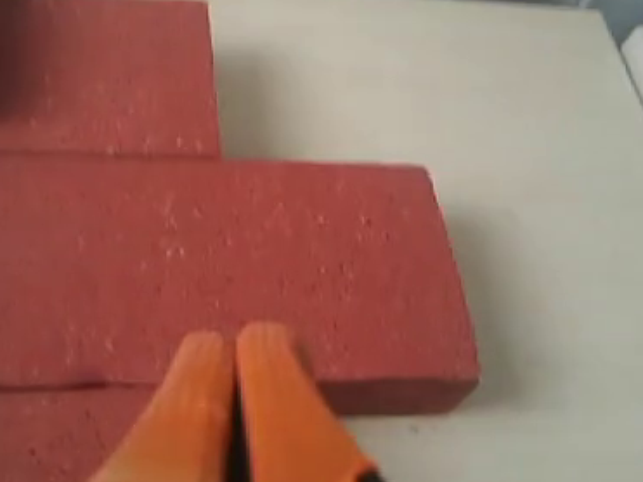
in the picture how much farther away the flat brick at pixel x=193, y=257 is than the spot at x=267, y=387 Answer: approximately 0.285 meters
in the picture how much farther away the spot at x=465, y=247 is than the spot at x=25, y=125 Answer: approximately 0.091 meters
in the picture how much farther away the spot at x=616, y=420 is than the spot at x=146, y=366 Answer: approximately 0.104 meters
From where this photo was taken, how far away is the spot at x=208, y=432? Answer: approximately 0.090 meters
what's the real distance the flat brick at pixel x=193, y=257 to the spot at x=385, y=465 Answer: approximately 0.133 meters
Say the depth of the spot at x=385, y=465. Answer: approximately 0.414 meters
